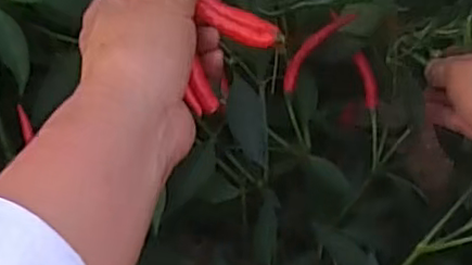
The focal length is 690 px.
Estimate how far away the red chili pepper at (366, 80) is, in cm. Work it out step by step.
Edges: (360, 52), (375, 109)
Real size ≈ 4.6 cm
Size in pixels = √((375 - 360)² + (109 - 52)²) = 59 px
Depth = focal length · real size / size in pixels = 690 · 4.6 / 59 = 53.8 cm
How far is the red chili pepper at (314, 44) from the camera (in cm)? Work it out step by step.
Edges: (349, 14), (284, 91)
Real size ≈ 7.7 cm
Size in pixels = √((349 - 284)² + (91 - 14)²) = 101 px
Depth = focal length · real size / size in pixels = 690 · 7.7 / 101 = 52.6 cm
